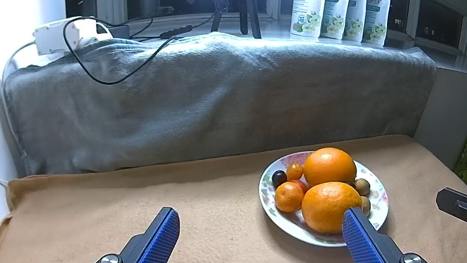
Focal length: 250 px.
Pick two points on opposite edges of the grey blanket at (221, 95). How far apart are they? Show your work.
Physical size ≈ 18.2 cm
Endpoints: (214, 33), (228, 154)
Size in the image = √((228 − 214)² + (154 − 33)²) = 122 px
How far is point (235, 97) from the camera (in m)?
0.34
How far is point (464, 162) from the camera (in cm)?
63.3
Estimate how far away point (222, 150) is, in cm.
37.4
